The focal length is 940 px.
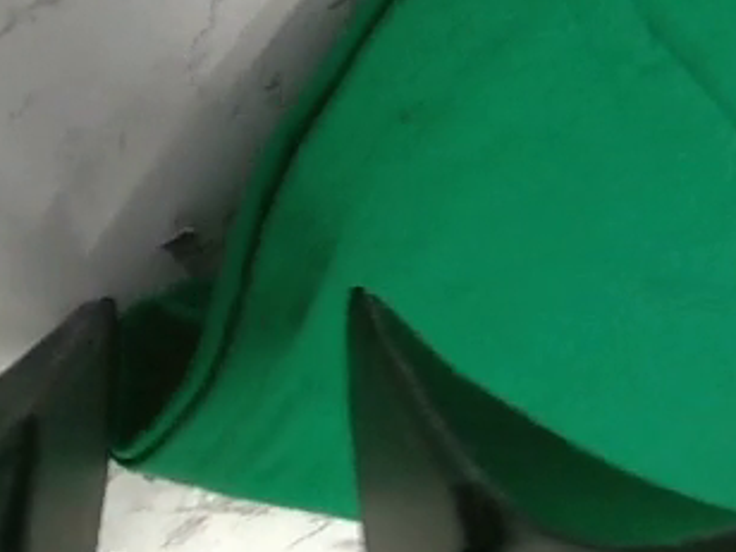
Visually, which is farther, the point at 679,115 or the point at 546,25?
the point at 679,115

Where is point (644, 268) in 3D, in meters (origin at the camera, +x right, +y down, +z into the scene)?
(0.060, -0.002, 0.218)

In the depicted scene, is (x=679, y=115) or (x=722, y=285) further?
(x=722, y=285)

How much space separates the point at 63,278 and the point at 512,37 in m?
0.084

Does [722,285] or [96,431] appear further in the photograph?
[722,285]

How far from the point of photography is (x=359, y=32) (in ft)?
0.475

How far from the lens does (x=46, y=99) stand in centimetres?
12.2

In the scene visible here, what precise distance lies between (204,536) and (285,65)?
10.3 cm

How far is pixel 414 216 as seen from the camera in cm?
16.8

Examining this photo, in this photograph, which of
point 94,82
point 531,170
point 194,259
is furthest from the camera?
point 531,170

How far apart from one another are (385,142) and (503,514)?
9.3cm

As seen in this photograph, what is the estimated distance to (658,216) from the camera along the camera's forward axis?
0.210 m

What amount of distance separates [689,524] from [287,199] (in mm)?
93

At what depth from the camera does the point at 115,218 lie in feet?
0.455

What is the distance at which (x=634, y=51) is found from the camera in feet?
0.586

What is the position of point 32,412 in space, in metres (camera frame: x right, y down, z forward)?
(-0.034, 0.014, 0.093)

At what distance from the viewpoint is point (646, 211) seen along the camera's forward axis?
0.679 ft

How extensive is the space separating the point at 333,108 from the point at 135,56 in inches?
1.34

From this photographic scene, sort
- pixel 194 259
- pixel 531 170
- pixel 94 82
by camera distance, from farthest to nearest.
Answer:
1. pixel 531 170
2. pixel 194 259
3. pixel 94 82

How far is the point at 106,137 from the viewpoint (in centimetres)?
13.0

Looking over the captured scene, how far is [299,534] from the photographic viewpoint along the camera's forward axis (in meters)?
0.214

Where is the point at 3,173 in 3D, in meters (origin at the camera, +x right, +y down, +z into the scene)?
(-0.050, -0.014, 0.124)

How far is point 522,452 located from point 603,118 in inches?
4.27
